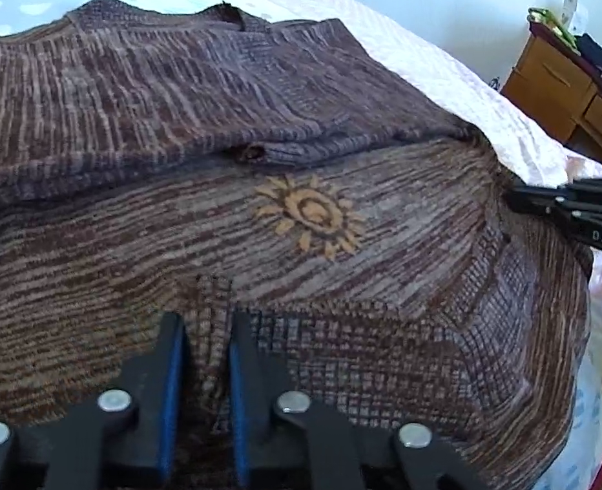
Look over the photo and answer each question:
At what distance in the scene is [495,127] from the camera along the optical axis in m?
0.43

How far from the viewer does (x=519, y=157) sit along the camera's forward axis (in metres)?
0.40

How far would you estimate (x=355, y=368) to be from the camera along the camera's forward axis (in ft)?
0.43

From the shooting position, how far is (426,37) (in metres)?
2.03

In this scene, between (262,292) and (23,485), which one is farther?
(262,292)

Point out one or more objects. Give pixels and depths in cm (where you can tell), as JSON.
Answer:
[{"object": "cluttered wooden dresser", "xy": [565, 84]}, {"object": "brown striped knit sweater", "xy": [191, 187], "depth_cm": 16.3}]

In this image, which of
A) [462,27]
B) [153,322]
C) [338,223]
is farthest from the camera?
[462,27]

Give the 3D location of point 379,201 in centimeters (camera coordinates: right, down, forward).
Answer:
(4.4, -2.3, 21.4)

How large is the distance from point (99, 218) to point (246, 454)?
0.11m

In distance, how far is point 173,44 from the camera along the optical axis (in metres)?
0.24

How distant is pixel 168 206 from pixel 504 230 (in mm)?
224

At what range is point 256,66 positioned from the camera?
25.7 cm

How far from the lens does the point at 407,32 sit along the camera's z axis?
0.68 meters

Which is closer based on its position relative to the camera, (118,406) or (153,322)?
(118,406)

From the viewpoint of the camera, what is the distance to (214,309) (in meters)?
0.11

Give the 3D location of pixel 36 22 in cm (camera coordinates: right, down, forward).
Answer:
(-20.5, -18.4, 23.0)

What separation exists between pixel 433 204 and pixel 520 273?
0.242ft

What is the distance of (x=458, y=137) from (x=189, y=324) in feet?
1.01
